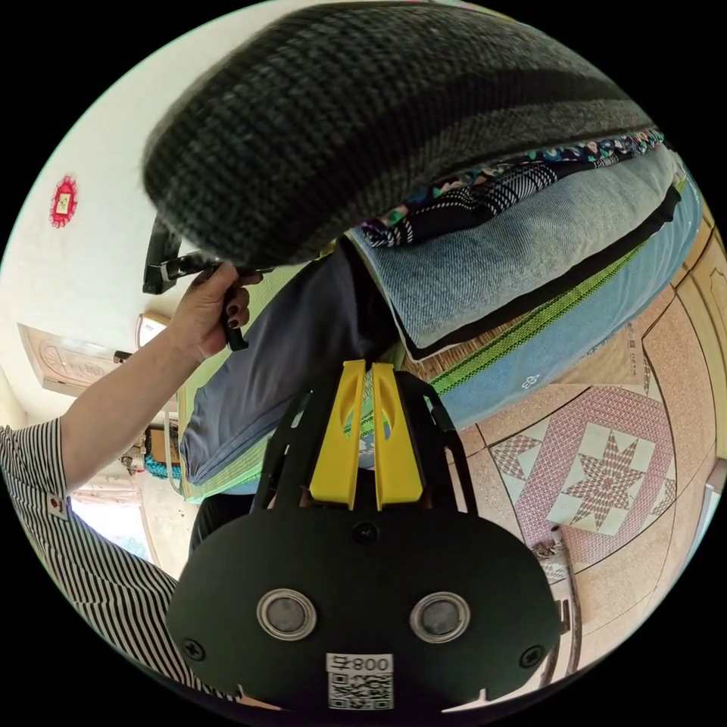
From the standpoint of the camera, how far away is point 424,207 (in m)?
0.10

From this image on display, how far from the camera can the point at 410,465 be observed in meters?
0.07

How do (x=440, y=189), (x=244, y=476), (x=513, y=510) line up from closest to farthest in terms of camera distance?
1. (x=440, y=189)
2. (x=244, y=476)
3. (x=513, y=510)

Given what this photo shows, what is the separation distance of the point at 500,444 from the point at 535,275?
0.86 metres

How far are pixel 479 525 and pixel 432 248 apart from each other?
13.0cm

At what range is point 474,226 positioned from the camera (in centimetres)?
10.3

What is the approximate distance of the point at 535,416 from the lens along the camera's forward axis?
0.66m

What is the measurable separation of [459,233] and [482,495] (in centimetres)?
99.4

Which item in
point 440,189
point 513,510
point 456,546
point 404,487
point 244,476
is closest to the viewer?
point 456,546

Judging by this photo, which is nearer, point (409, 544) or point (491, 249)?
point (409, 544)

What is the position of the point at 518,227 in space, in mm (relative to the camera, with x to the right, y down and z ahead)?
(91, -85, 90)

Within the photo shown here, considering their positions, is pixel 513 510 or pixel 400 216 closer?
pixel 400 216

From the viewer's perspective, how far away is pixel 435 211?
97mm

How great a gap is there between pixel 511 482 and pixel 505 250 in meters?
0.93

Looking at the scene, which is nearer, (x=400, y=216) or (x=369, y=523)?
(x=369, y=523)

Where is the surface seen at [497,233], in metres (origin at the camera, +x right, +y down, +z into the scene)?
(0.078, -0.081, 0.096)

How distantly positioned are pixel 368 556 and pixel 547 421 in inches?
36.13

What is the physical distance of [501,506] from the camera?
2.199 feet

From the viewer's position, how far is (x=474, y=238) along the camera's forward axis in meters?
0.10

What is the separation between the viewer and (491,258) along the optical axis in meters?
0.10

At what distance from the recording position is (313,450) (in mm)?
71

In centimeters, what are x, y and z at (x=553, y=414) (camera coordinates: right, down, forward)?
(71.6, 16.7, 60.8)
